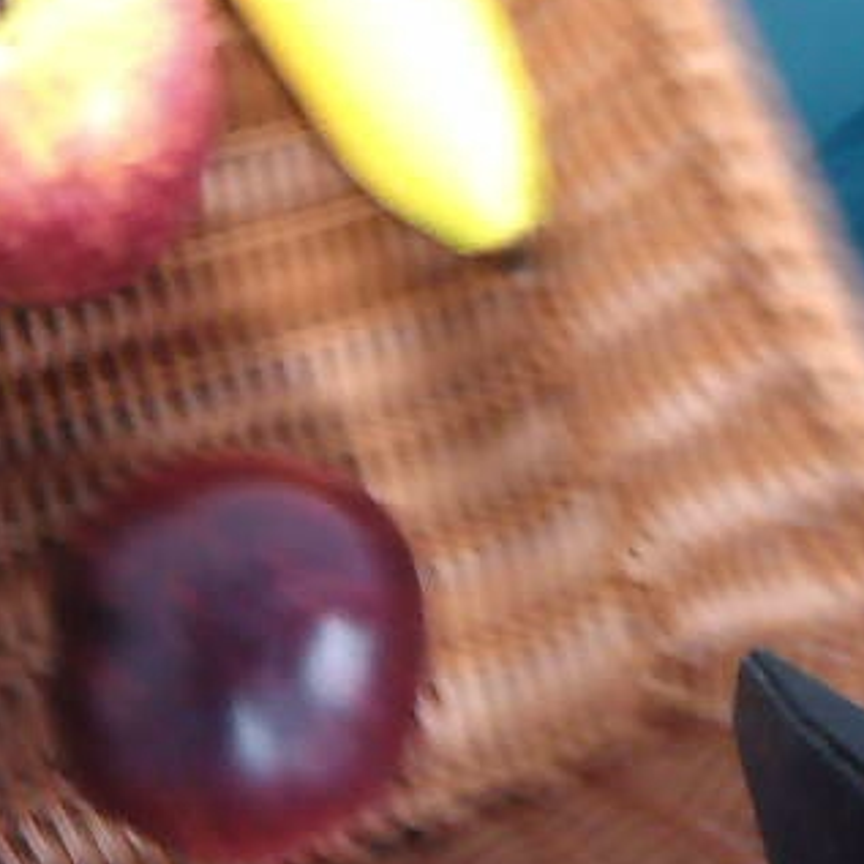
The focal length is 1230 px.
- Looking at the gripper camera image, is the plum narrower than 3 centimetres?
a: Yes
b: No
- b
- which way must the plum travel sideways to end up centred in the photo?
a: right
b: left
- a
